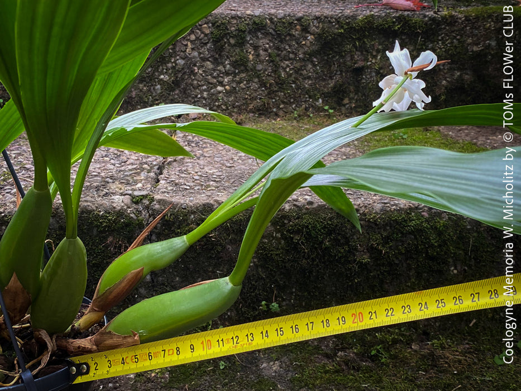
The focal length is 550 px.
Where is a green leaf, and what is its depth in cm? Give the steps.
Pixel: (265, 153)
Endpoints: (195, 121), (359, 222)
Span in the image = √((359 - 195)² + (222 - 121)²) = 193 px
Real span ≈ 13.3 cm
Depth = focal length · real span / span in the image = 550 · 13.3 / 193 = 37.9 cm
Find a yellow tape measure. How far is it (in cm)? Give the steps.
Pixel: (301, 327)
Endpoints: (73, 360), (519, 286)
Span in the image = √((519 - 73)² + (360 - 286)²) = 452 px
Real span ≈ 33.4 cm
Depth = focal length · real span / span in the image = 550 · 33.4 / 452 = 40.6 cm
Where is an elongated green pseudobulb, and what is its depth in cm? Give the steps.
Pixel: (176, 310)
Endpoints: (108, 329), (240, 290)
Span in the image = √((240 - 108)² + (329 - 290)²) = 138 px
Real span ≈ 8.4 cm
Depth = focal length · real span / span in the image = 550 · 8.4 / 138 = 33.5 cm
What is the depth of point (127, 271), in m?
0.342
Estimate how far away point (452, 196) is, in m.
0.232
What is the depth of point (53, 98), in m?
0.271
